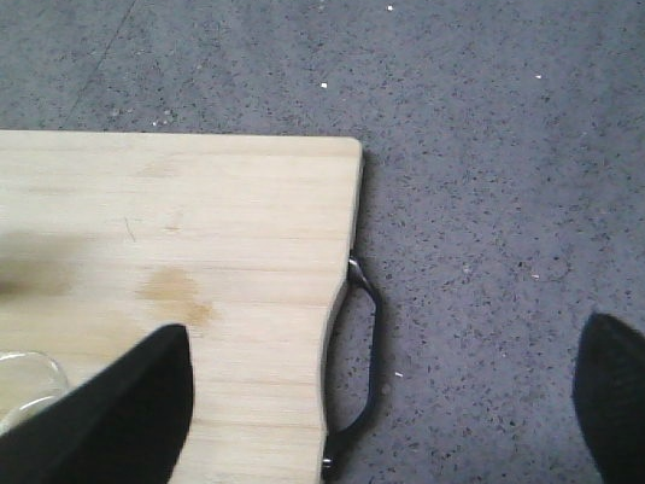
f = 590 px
Using the gripper's own axes, the move from the fingertips to the black handle seen at (341, 439) is 2 centimeters left, 12 centimeters down and 11 centimeters forward.
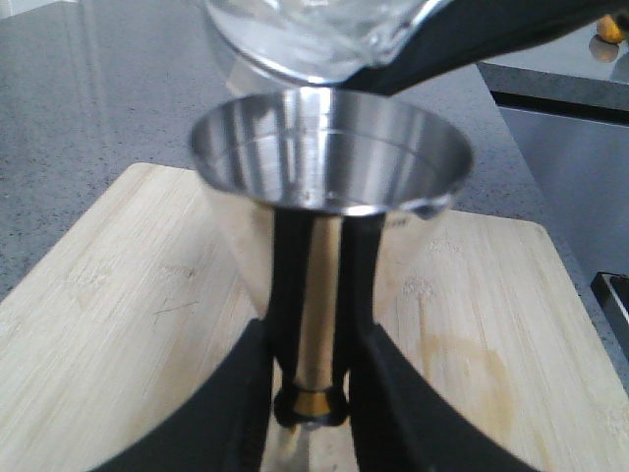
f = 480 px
Using the gripper's own axes, the move from the fingertips to the black handle seen at (468, 31) is 3 centimeters right, 7 centimeters up and 1 centimeter forward.
